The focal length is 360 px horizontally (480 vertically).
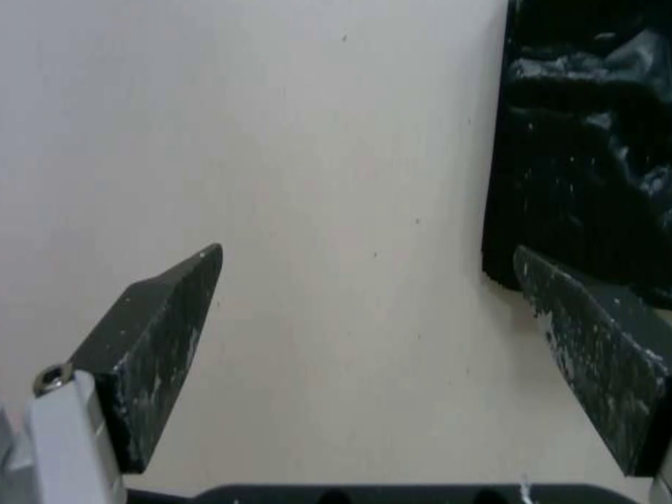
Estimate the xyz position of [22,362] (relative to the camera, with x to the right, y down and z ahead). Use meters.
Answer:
(-0.575, 0.152, 0.645)

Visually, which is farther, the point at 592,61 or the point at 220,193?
the point at 220,193

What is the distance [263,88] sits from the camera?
0.524 meters

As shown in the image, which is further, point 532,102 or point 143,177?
point 143,177

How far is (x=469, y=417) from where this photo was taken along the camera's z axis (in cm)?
54.7

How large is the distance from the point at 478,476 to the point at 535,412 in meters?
0.122

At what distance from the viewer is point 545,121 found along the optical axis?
16.48 inches

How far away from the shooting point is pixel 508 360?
52.3 centimetres

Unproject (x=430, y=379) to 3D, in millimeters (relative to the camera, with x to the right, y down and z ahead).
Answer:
(148, 149, 549)

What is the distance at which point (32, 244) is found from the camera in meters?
0.592

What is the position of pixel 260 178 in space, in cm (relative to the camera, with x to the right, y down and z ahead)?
(-11.6, -8.5, 54.5)

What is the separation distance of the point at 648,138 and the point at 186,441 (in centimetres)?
75.8

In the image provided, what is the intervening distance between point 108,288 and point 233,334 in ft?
0.766

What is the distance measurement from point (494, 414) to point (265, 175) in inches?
17.63

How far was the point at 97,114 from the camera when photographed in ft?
1.872

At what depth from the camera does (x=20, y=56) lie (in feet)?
1.804

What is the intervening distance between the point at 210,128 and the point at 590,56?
50.4 centimetres

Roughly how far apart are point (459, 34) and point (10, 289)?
30.81 inches

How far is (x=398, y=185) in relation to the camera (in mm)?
513

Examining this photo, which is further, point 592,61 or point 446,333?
point 446,333

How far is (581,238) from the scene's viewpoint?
0.424 m
